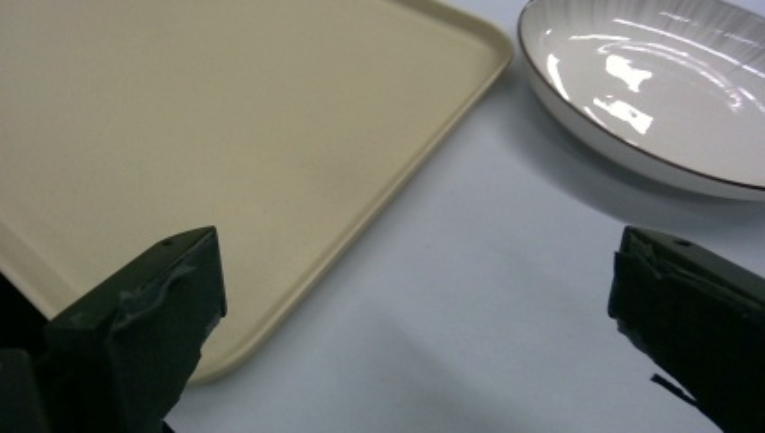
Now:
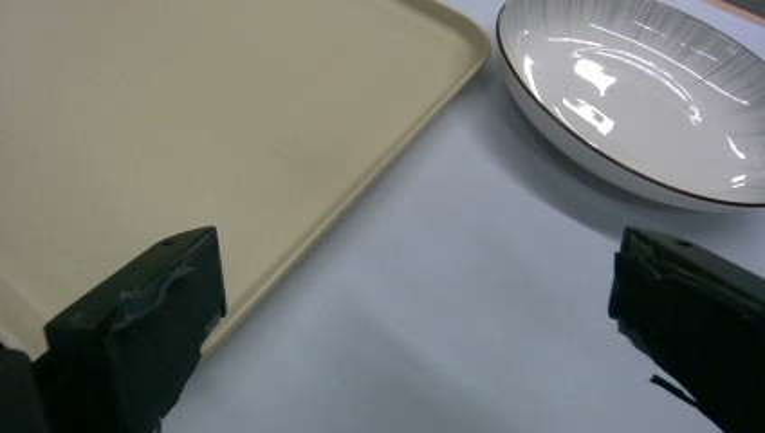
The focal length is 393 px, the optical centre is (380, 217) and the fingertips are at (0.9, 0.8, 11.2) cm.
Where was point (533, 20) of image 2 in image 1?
[555, 19]
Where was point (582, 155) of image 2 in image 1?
[615, 151]
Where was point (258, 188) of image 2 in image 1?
[288, 196]
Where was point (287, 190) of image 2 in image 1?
[317, 197]
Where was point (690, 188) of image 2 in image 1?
[734, 177]
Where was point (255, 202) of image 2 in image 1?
[286, 210]
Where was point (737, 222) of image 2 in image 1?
out of view
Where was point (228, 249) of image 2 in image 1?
[265, 254]
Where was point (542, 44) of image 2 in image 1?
[566, 42]
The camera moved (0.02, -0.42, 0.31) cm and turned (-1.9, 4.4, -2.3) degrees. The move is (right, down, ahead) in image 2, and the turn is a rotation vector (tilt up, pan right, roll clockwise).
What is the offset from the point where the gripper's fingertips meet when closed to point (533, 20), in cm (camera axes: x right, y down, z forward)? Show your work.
In image 1: (555, 19)
Lens distortion: small
Corrected for the turn = (555, 19) rotated by (1.9, -4.4, 2.3) degrees = (530, 15)
Shift in y = 15 - 20 = -5 px, too small to triangulate
Estimated depth ≈ 25.2 cm
Right of the camera ≈ 9.9 cm
Down from the camera ≈ -12.8 cm
Offset = (right, down, depth) - fingertips = (9.9, -12.8, 25.2) - (0.9, 0.8, 11.2) = (9.0, -13.6, 14.0) cm
Would the fingertips close on that exact spot? no
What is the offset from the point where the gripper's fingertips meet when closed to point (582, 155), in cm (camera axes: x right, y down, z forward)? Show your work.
In image 1: (615, 151)
Lens distortion: small
Corrected for the turn = (615, 151) rotated by (1.9, -4.4, 2.3) degrees = (580, 149)
Shift in y = 149 - 155 = -6 px, too small to triangulate
Estimated depth ≈ 18.0 cm
Right of the camera = (x - centre x) · depth / focal length = (582 - 380) · 18.0 / 393 = 9.3 cm
Down from the camera = (y - centre y) · depth / focal length = (155 - 217) · 18.0 / 393 = -2.8 cm
Offset = (right, down, depth) - fingertips = (9.3, -2.8, 18.0) - (0.9, 0.8, 11.2) = (8.4, -3.6, 6.8) cm
Would the fingertips close on that exact spot? no
